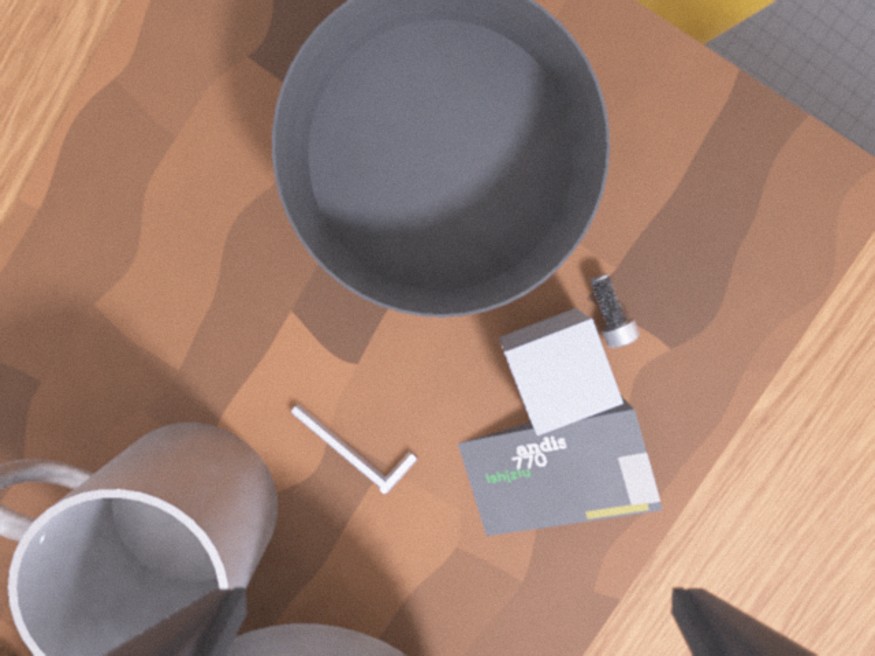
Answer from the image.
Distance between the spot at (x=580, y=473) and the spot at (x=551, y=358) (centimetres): 6.4 centimeters
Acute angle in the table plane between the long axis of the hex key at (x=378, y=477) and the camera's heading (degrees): 49°
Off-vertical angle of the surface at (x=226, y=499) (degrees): 0°
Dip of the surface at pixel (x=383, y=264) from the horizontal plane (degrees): 0°
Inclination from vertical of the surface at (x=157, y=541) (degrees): 90°
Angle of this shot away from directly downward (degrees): 8°
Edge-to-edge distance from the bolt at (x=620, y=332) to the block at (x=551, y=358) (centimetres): 0.6 centimeters
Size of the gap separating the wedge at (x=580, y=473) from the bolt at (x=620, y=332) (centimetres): 2.5 centimeters
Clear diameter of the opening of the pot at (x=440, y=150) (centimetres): 12.7 centimeters
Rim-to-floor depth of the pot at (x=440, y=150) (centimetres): 5.0 centimeters
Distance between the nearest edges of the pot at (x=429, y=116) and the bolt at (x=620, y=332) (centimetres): 2.7 centimeters
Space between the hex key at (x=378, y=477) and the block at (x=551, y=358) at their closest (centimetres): 5.6 centimeters
